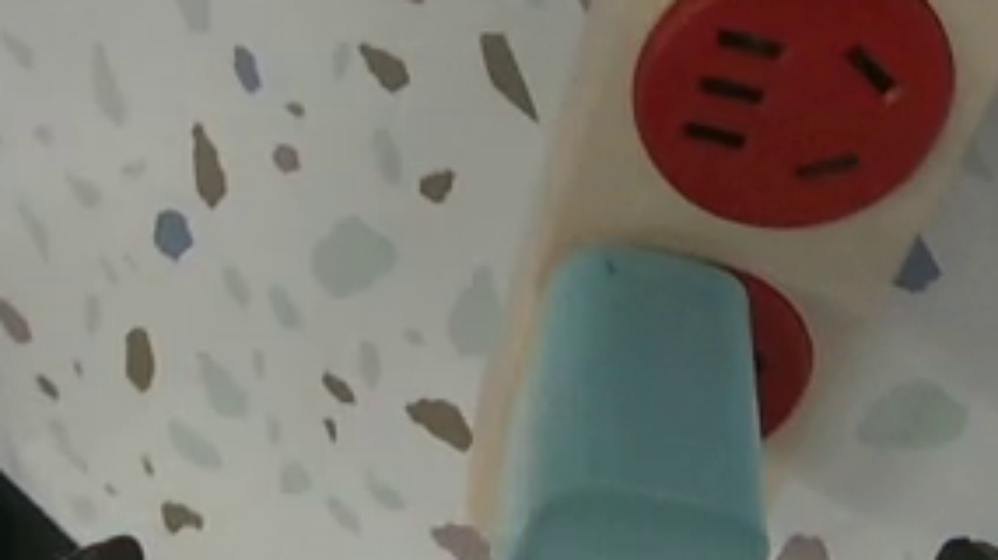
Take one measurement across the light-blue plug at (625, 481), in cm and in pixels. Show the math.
True span ≈ 2.9 cm
Endpoints: (506, 469), (761, 496)
Span in pixels = √((761 - 506)² + (496 - 469)²) = 256 px
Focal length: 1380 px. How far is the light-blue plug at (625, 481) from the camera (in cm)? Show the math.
Distance = focal length · true span / span in pixels = 1380 · 2.9 / 256 = 15.6 cm
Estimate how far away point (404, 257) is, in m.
0.29
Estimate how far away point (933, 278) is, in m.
0.22
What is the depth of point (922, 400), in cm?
22.5
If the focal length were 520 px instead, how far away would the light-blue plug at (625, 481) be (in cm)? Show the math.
Distance = focal length · true span / span in pixels = 520 · 2.9 / 256 = 5.9 cm
